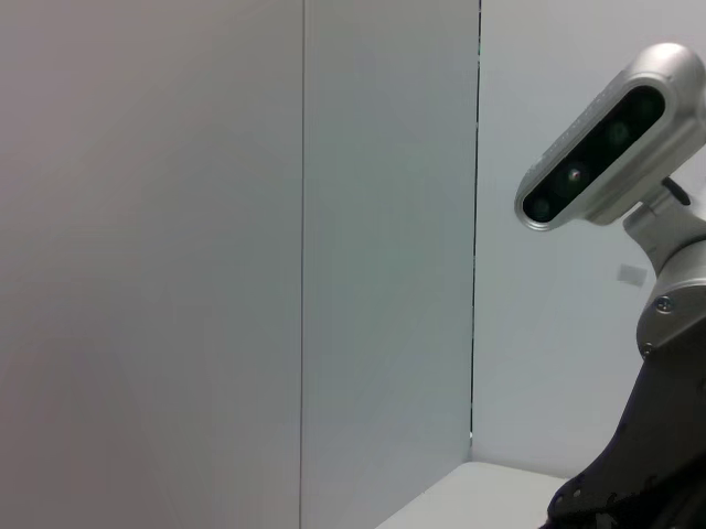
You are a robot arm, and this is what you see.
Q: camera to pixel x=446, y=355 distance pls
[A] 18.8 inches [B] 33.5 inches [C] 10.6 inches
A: [B] 33.5 inches
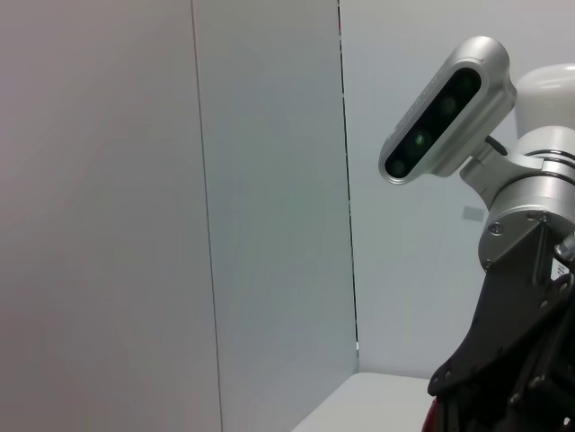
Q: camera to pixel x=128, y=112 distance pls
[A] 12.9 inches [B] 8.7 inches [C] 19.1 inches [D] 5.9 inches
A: [C] 19.1 inches
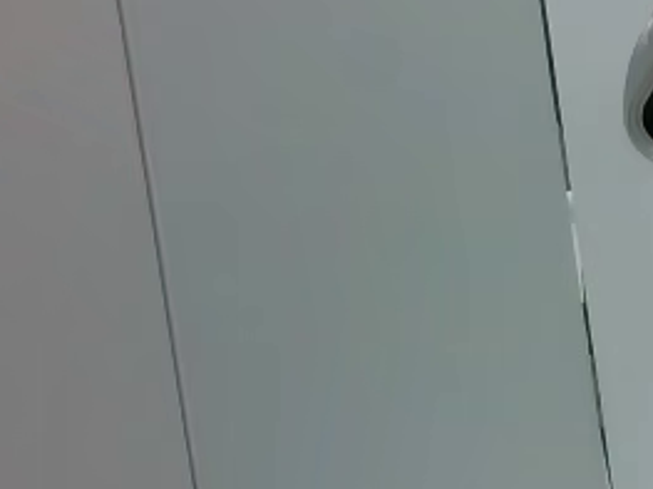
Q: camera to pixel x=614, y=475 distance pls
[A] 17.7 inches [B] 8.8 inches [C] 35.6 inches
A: [C] 35.6 inches
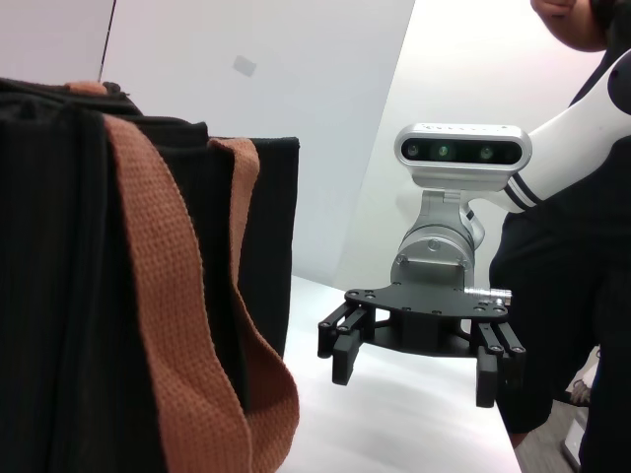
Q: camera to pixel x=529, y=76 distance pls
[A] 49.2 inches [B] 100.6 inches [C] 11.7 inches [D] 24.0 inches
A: [A] 49.2 inches
